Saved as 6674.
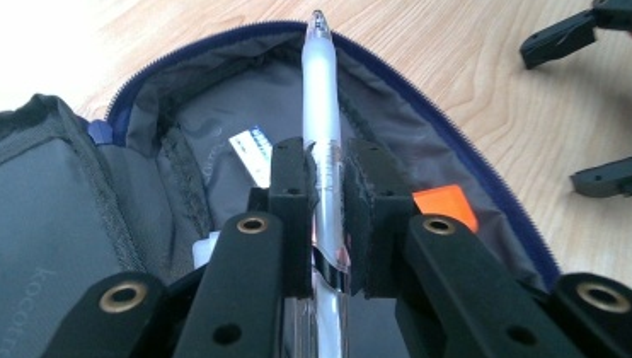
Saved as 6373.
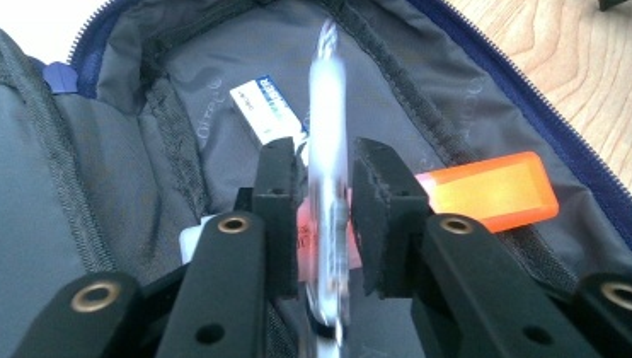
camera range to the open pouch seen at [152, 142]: 14.2 centimeters
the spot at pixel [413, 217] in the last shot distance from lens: 7.8 centimeters
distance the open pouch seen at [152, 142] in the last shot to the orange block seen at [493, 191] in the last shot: 12.5 centimeters
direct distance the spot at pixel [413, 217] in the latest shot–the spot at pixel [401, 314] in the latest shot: 6.1 centimeters
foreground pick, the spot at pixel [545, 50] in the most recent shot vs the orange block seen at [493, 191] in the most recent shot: the orange block seen at [493, 191] in the most recent shot
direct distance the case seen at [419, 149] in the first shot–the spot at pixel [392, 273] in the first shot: 11.9 centimeters
